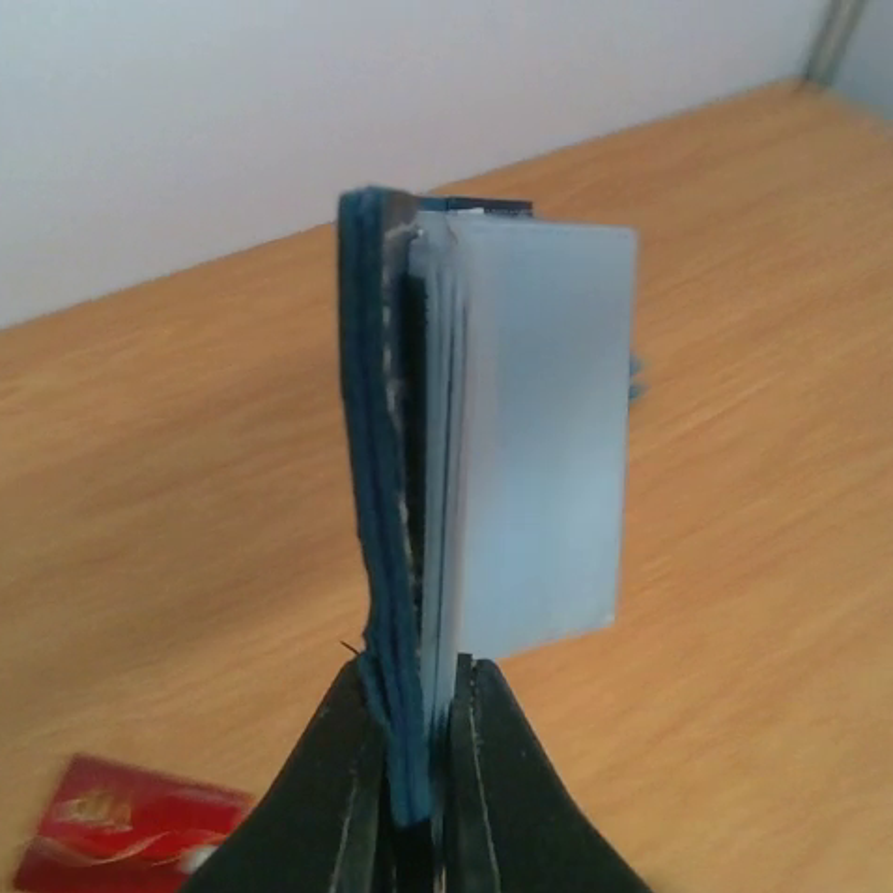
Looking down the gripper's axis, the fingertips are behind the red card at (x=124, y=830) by 0.127m.
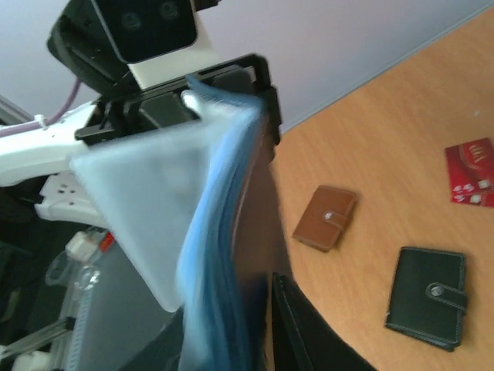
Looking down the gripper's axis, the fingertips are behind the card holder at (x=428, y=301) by 0.186m.
